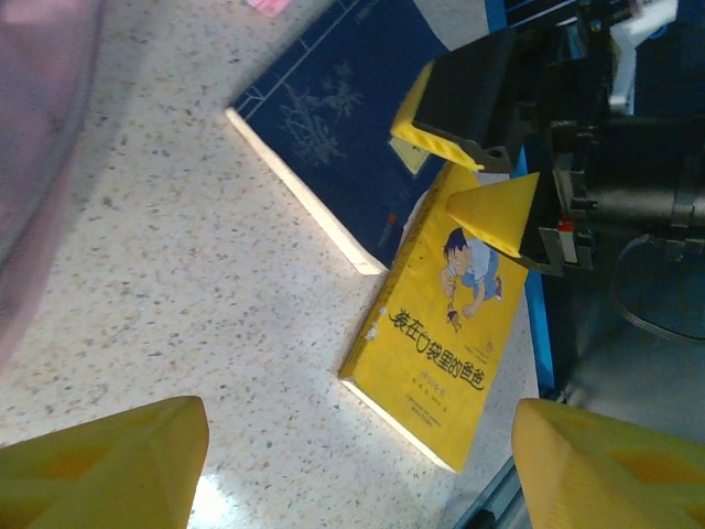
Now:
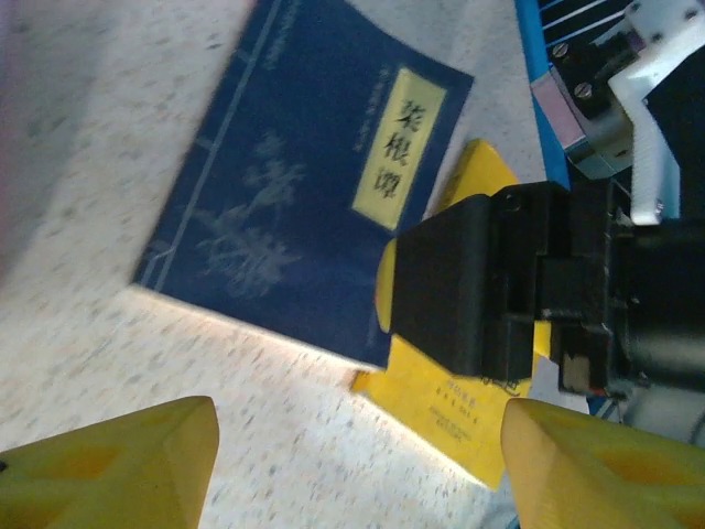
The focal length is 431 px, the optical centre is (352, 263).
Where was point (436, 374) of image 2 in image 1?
[412, 364]
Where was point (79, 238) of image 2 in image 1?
[117, 224]
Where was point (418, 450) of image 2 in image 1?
[393, 434]
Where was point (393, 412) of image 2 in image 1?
[375, 398]
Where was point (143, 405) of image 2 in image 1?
[163, 377]
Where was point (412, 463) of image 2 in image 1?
[389, 446]
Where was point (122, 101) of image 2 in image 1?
[158, 105]
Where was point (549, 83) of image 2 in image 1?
moved
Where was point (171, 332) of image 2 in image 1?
[189, 313]
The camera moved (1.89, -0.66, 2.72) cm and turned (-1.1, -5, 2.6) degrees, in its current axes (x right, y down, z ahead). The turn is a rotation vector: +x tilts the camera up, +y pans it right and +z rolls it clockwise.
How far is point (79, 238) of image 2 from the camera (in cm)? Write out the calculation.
Match in image 1: (117, 224)
Lens distortion: small
Without the rotation = (117, 224) rotated by (1.1, 5, -2.6) degrees = (162, 227)
Disparity in x = 162 - 79 = 83 px
Pixels from centre = 162 - 352 = -190 px
Depth = (focal length × move right - pixels from centre × move ahead) / disparity = (431 × 1.89 - (-190) × 2.72) / 83 = (814.59 - (-516.8)) / 83 = 1331.39 / 83 = 16.0 cm
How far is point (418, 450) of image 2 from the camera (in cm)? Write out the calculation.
Match in image 1: (393, 434)
Lens distortion: small
Without the rotation = (393, 434) rotated by (1.1, 5, -2.6) degrees = (439, 424)
Disparity in y = 424 - 450 = -26 px
Pixels from centre = 424 - 263 = 161 px
Depth = (focal length × move down - pixels from centre × move ahead) / disparity = (431 × (-0.66) - 161 × 2.72) / (-26) = (-284.46 - 437.92) / (-26) = -722.38 / (-26) = 27.8 cm
